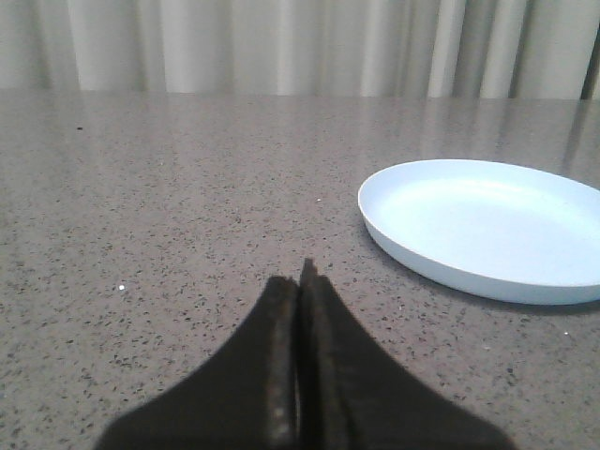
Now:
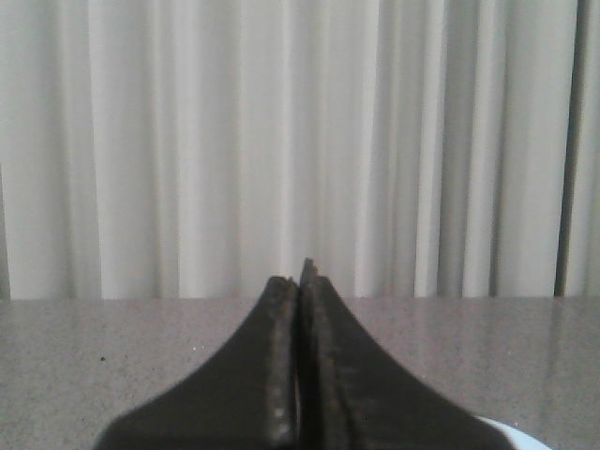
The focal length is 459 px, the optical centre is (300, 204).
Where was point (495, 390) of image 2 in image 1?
[515, 159]
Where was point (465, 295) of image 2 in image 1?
[483, 96]
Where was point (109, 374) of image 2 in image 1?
[88, 141]
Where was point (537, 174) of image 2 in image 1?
out of view
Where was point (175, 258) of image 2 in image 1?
[160, 46]
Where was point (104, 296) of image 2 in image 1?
[82, 87]
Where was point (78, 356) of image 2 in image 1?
[54, 128]
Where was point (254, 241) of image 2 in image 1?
[249, 28]
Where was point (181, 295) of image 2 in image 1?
[168, 89]
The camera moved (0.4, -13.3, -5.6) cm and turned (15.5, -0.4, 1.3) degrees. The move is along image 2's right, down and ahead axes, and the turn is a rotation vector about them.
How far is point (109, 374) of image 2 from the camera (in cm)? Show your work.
Match in image 1: (88, 141)
Lens distortion: small
Without the rotation = (88, 141) rotated by (-15.5, 0.4, -1.3) degrees = (92, 271)
Parallax in y = 271 - 374 = -103 px
Pixels from centre = 271 - 204 = 67 px
Depth = (focal length · move down - pixels from centre · move ahead) / parallax = (459 · (-13.3) - 67 · (-5.6)) / (-103) = (-6104.7 - (-375.2)) / (-103) = -5729.5 / (-103) = 55.6 cm
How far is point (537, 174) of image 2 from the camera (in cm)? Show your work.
Match in image 1: out of view, so can't triangulate
Depth ≈ 78.2 cm
